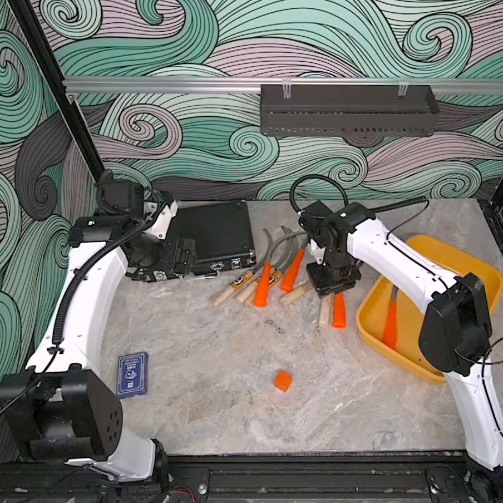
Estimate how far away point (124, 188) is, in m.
0.630
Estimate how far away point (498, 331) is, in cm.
96.0
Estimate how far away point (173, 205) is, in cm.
77.1
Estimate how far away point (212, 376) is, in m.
0.893
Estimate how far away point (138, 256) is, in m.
0.659
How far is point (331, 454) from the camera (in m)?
0.816
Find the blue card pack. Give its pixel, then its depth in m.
(132, 368), 0.882 m
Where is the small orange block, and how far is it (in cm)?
(281, 381), 86.0 cm
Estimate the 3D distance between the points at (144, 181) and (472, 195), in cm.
101.6
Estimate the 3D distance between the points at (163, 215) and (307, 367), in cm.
45.9
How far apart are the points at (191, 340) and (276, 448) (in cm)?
30.9
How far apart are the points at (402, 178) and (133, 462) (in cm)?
99.1
